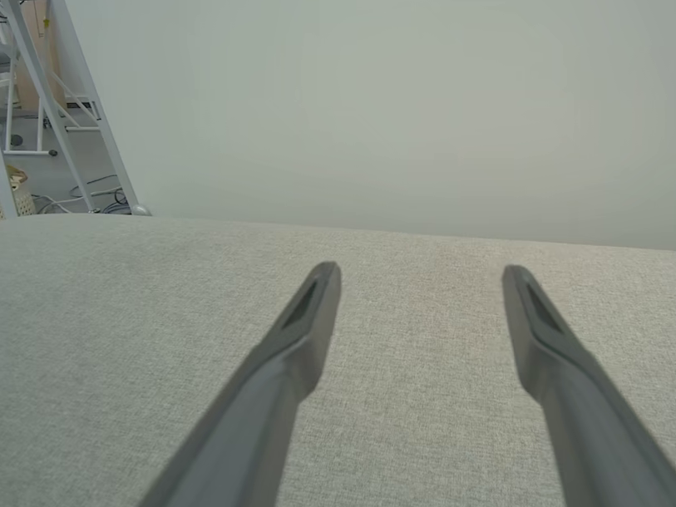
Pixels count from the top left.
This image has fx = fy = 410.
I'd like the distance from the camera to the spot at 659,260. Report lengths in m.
0.378m.
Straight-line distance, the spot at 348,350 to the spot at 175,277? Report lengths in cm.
20.3cm.
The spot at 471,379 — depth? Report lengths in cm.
26.9cm.
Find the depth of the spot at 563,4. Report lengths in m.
0.442m.
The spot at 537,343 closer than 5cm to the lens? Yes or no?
No.
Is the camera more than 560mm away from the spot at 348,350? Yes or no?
No.
